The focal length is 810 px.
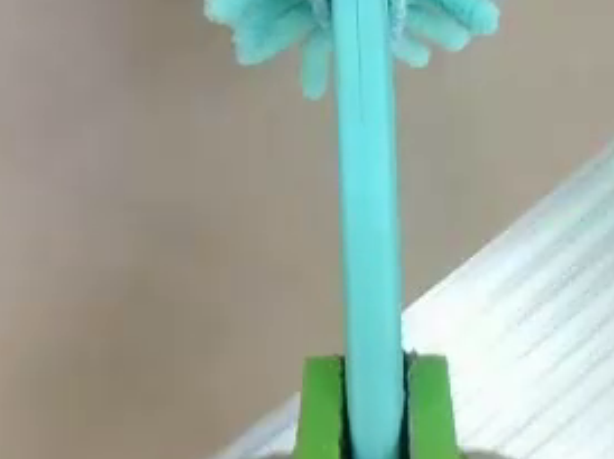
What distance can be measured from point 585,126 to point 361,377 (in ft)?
1.476

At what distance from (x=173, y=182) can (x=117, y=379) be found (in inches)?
4.97

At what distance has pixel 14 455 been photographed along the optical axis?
1.577ft

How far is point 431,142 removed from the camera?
50.2 centimetres

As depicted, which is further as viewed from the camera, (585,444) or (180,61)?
(585,444)

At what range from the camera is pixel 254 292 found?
1.625ft

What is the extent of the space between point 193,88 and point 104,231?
0.099 meters

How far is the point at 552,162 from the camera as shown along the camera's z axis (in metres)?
0.524

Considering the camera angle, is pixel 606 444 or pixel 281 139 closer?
pixel 281 139

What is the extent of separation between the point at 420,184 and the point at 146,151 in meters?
0.170

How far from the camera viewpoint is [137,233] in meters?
0.473

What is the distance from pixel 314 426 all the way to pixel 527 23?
0.436 m

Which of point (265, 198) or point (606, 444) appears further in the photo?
point (606, 444)

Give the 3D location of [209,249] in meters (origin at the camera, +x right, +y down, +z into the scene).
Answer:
(-0.058, 0.012, 0.485)

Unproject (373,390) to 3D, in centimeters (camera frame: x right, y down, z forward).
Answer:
(1.0, 2.5, 12.3)

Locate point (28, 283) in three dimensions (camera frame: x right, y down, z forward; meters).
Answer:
(-0.165, 0.033, 0.464)

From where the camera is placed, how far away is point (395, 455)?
125 mm

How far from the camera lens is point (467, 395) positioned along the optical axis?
0.705 meters

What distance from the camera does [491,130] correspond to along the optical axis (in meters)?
0.510

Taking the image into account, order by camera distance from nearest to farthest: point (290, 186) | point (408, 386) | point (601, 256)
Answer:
point (408, 386) → point (290, 186) → point (601, 256)

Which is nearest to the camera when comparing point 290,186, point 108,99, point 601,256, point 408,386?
point 408,386

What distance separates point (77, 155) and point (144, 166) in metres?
0.040

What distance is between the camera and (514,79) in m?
0.508
